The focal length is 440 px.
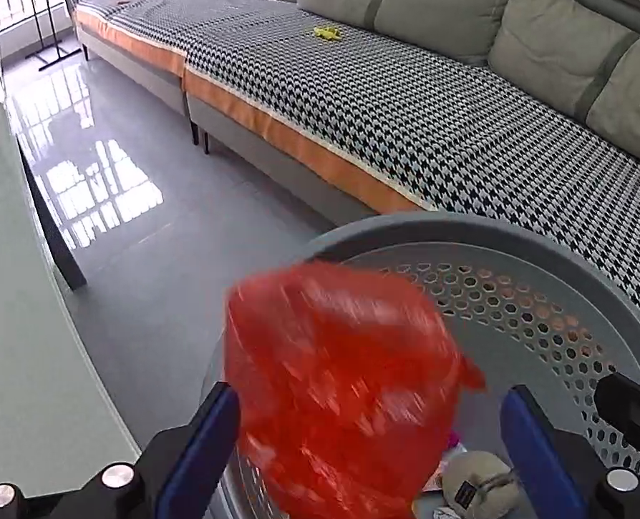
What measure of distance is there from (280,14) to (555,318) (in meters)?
1.470

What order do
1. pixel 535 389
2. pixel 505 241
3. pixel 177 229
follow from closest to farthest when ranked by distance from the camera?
1. pixel 505 241
2. pixel 535 389
3. pixel 177 229

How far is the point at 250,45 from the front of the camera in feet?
3.650

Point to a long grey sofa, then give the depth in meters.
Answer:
[515, 34], 0.986 meters

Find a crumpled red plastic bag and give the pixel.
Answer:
(343, 406)

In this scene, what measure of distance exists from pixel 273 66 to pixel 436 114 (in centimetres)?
42.1

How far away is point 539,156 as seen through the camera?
0.780 m

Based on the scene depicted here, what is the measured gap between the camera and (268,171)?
118.1 centimetres

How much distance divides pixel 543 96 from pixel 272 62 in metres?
0.699

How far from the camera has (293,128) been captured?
36.32 inches

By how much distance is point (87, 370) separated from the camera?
0.566 ft

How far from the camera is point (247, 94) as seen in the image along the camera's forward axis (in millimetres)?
1004

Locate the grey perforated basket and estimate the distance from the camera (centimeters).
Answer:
[608,313], 23.0 centimeters

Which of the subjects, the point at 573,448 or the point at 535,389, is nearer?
the point at 573,448

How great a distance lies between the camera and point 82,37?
2.121 metres

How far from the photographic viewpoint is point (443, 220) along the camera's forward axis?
26.3 cm

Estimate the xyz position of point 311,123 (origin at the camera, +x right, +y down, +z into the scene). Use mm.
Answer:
(-23, -285, 891)

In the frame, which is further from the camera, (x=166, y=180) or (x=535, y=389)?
(x=166, y=180)

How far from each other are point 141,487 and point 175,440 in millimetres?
16

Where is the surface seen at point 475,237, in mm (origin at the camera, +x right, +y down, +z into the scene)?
(99, -14, 267)
